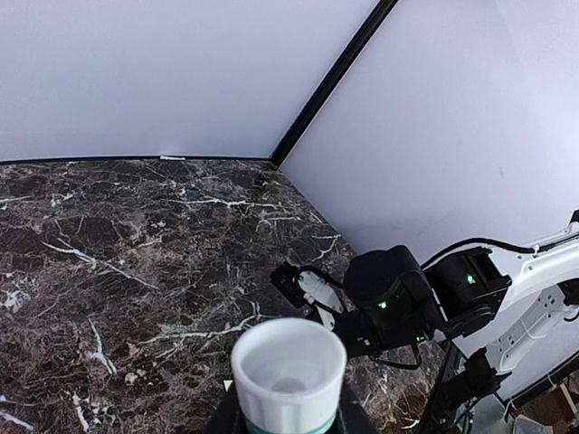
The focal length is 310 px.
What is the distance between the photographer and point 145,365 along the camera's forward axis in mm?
295

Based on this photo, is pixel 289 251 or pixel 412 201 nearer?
pixel 289 251

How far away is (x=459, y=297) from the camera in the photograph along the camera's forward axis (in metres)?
0.26

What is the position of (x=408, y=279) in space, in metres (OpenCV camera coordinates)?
(0.112, 0.055, 0.256)

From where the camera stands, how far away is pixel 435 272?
0.985 feet

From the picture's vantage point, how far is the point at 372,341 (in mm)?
310

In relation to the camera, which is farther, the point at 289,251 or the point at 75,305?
the point at 289,251

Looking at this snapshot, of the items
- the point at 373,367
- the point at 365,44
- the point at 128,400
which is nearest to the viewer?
the point at 128,400

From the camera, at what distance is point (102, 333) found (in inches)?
11.49

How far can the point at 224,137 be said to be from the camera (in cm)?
74.5

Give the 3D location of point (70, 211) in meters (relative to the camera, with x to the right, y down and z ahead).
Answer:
(-0.306, -0.010, 0.377)

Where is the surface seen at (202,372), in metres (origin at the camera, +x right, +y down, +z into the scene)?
(-0.094, 0.183, 0.328)

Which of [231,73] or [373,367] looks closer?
[373,367]

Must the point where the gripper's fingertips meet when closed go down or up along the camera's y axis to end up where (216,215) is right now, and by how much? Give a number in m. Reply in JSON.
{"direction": "up", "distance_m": 0.059}

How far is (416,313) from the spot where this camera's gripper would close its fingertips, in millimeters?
229

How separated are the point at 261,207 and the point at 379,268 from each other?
43.1 centimetres

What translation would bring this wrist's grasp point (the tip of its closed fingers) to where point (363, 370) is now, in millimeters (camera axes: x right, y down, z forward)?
(133, 200, 373)

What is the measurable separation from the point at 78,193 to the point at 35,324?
22.9 cm

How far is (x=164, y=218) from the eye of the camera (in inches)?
19.00

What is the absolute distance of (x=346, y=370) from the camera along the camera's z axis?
1.472 ft

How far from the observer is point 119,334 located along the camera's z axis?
0.999 feet

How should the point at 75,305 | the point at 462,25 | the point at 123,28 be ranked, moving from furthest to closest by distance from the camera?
1. the point at 462,25
2. the point at 123,28
3. the point at 75,305

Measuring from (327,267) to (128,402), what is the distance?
0.47m

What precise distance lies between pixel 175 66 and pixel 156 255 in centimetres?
33.8

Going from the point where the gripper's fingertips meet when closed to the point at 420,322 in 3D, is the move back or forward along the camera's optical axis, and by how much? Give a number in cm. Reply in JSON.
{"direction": "forward", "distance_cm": 19.0}

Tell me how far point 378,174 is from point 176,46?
1.883 feet

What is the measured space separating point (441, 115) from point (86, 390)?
84.4 cm
